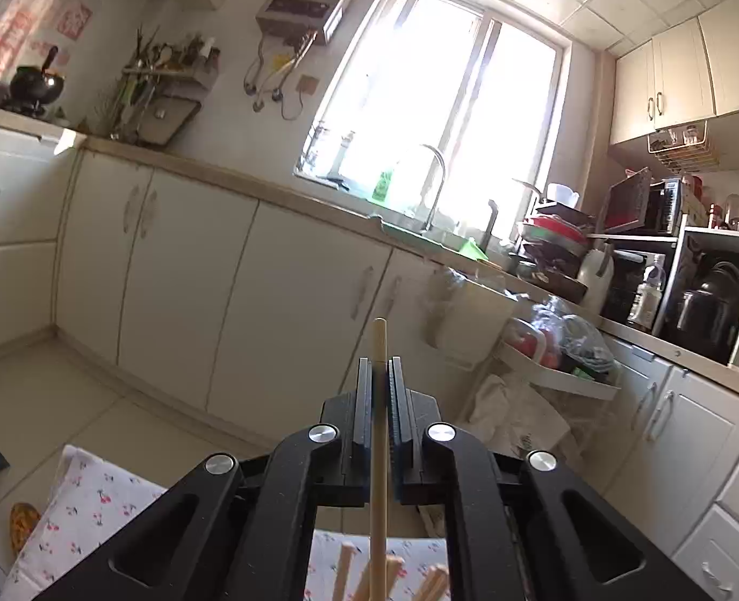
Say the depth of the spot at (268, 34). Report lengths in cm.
Depth: 112.7 cm.

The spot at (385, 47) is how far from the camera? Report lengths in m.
1.299 m, roughly.

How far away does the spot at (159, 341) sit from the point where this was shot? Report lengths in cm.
It's about 86.9 cm away.

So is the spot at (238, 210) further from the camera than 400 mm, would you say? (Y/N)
Y

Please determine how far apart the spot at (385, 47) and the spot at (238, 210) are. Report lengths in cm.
About 120.7 cm.

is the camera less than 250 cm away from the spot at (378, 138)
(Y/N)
Y

